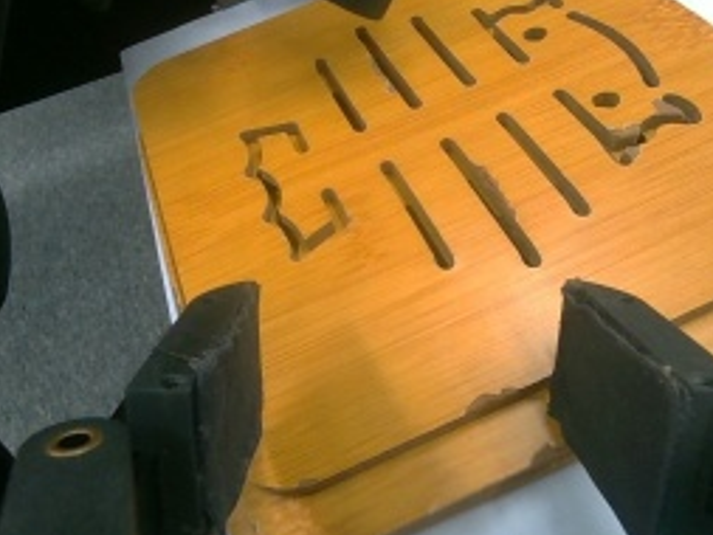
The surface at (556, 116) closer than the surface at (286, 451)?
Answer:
No.
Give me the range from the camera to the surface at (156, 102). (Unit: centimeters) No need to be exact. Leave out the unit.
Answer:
18
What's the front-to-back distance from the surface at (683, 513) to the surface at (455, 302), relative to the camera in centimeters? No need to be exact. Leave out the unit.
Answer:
5
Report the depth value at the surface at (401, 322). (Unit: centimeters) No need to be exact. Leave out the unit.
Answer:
12
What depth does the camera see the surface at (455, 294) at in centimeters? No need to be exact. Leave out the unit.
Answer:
12
